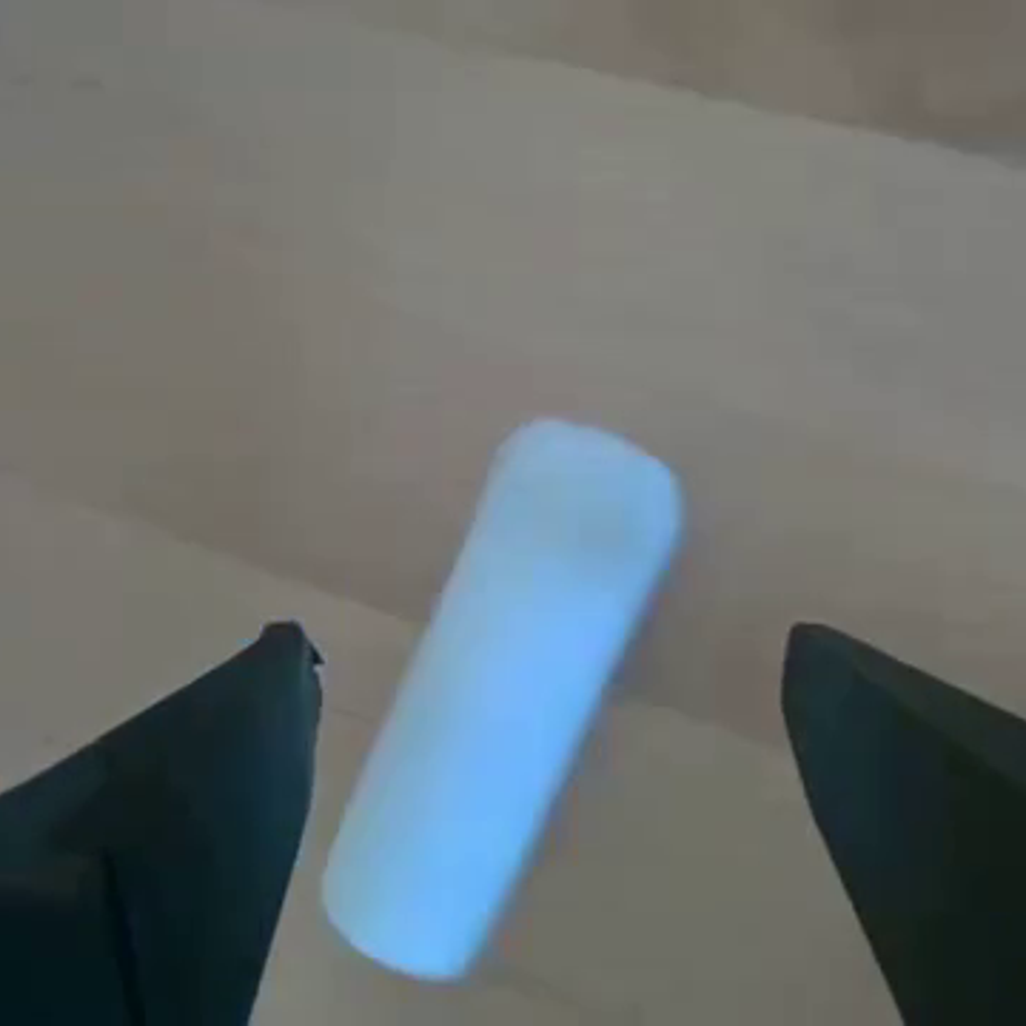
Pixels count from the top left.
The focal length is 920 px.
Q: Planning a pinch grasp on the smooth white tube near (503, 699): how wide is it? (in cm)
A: 2.7 centimeters
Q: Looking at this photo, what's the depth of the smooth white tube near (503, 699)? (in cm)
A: 12.8 centimeters
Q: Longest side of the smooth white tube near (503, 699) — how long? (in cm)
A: 8.2 centimeters
